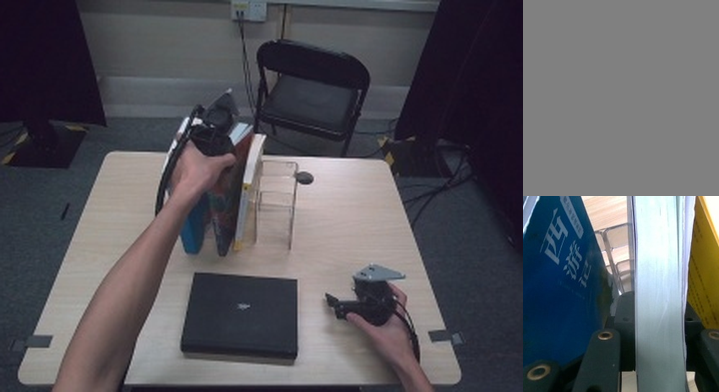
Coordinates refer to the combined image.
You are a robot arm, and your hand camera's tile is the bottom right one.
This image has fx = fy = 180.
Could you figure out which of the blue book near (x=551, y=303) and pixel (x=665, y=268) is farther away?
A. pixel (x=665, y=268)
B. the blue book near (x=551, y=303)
B.
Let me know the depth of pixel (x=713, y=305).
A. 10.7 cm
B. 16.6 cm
A.
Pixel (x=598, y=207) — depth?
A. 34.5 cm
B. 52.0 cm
A.
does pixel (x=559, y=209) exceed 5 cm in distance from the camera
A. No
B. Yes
B.
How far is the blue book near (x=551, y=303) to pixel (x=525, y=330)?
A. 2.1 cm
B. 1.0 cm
A.
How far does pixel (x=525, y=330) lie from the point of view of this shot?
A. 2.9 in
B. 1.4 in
A.
